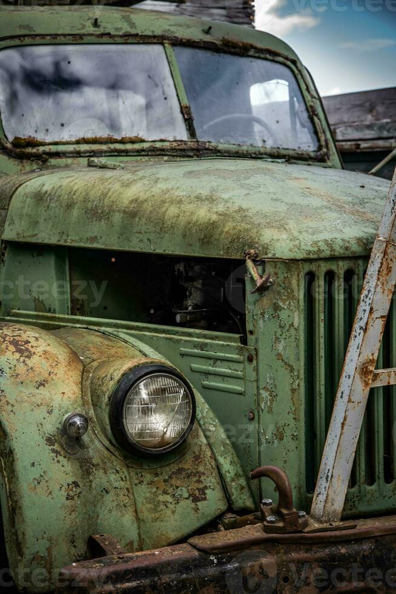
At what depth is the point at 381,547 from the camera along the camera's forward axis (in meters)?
2.46

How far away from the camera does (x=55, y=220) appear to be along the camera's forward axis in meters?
3.41

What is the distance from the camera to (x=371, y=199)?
3123mm

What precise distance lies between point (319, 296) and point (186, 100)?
1.78m

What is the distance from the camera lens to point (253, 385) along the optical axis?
2.74 m

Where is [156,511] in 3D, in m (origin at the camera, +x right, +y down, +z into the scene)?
(-0.14, 0.71, 2.60)

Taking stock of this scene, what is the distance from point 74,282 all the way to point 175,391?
1.07m

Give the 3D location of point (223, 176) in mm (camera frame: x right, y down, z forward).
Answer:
(102, -492, 3184)

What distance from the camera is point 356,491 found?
2.73 metres

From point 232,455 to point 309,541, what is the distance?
0.48 meters

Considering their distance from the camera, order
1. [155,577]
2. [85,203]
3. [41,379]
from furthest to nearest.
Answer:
[85,203] → [41,379] → [155,577]

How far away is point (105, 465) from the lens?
2.59 meters

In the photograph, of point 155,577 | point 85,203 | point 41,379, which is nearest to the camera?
point 155,577

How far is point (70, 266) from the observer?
11.5 ft

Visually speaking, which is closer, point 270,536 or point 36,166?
point 270,536

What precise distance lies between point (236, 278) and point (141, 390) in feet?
1.95

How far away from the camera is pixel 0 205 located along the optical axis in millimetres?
3705

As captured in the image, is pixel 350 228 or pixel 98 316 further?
pixel 98 316

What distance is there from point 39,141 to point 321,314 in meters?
1.90

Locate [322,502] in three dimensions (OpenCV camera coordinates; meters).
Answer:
(0.41, 0.68, 2.57)

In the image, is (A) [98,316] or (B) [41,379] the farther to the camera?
(A) [98,316]

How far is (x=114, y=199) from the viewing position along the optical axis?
3.22 m

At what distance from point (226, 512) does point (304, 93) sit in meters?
2.89
